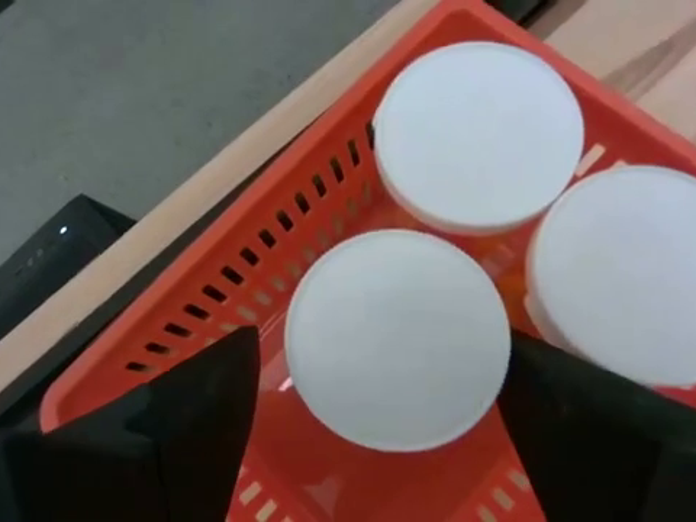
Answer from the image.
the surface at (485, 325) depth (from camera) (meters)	0.090
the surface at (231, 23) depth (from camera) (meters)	1.193
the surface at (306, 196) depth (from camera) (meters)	0.124
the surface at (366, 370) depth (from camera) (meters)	0.089
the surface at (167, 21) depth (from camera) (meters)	1.214
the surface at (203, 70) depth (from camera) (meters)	1.165
